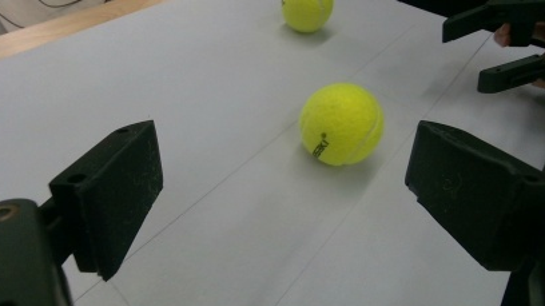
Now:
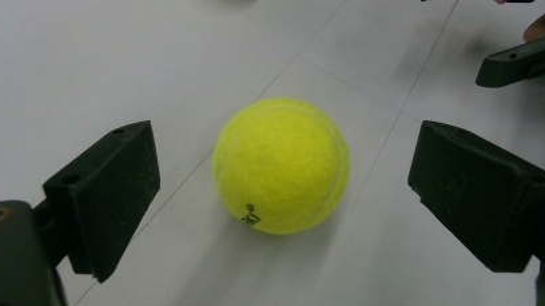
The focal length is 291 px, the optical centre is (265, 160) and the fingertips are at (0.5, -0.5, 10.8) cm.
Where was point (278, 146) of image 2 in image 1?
[343, 101]
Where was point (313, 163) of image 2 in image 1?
[362, 111]
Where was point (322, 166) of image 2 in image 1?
[367, 114]
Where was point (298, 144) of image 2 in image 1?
[354, 101]
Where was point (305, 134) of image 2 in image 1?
[358, 96]
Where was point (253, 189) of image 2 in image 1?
[327, 122]
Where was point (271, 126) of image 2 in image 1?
[339, 91]
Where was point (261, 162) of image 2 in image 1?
[333, 108]
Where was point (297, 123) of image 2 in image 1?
[353, 91]
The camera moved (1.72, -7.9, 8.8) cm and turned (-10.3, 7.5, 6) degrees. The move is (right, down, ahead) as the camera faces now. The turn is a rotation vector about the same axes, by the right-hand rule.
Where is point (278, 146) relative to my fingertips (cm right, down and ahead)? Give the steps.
Match in image 1: (343, 101)
Lens distortion: small
Corrected for the turn = (343, 101) rotated by (10.3, -7.5, -6) degrees = (297, 40)
Parallax in y = 40 − 146 = -106 px
Pixels from centre = 40 − 160 = -120 px
Depth = (focal length × move down − pixels from centre × move ahead) / parallax = (291 × (-7.9) − (-120) × 8.8) / (-106) = (-2298.9 − (-1056)) / (-106) = -1242.9 / (-106) = 11.7 cm
Right of the camera = (x − centre x) × depth / focal length = (278 − 265) × 11.7 / 291 = 0.5 cm
Down from the camera = (y − centre y) × depth / focal length = (146 − 160) × 11.7 / 291 = -0.6 cm
From the fingertips = (right, down, depth) − fingertips = (0.5, -0.6, 11.7) − (0.5, -0.5, 10.8) = (0.0, -0.1, 0.9) cm
Between the fingers? maybe
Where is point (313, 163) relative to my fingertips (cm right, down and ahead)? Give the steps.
Match in image 1: (362, 111)
Lens distortion: small
Corrected for the turn = (362, 111) rotated by (10.3, -7.5, -6) degrees = (317, 49)
Parallax in y = 49 − 163 = -114 px
Pixels from centre = 49 − 160 = -111 px
Depth = (focal length × move down − pixels from centre × move ahead) / parallax = (291 × (-7.9) − (-111) × 8.8) / (-114) = (-2298.9 − (-976.8)) / (-114) = -1322.1 / (-114) = 11.6 cm
Right of the camera = (x − centre x) × depth / focal length = (313 − 265) × 11.6 / 291 = 1.9 cm
Down from the camera = (y − centre y) × depth / focal length = (163 − 160) × 11.6 / 291 = 0.1 cm
From the fingertips = (right, down, depth) − fingertips = (1.9, 0.1, 11.6) − (0.5, -0.5, 10.8) = (1.4, 0.6, 0.8) cm
Between the fingers? maybe
